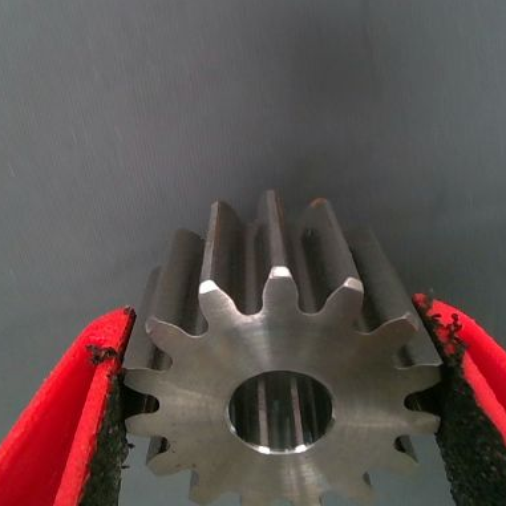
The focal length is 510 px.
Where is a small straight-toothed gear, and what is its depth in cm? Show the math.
Position in the image: (290, 403)
Edges: (129, 348), (434, 348)
Apparent span = 434 − 129 = 305 px
Physical span ≈ 4.6 cm
Depth = focal length × physical span / apparent span = 510 × 4.6 / 305 = 7.7 cm
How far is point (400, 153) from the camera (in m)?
0.160
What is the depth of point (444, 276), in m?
0.181
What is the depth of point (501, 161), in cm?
16.0
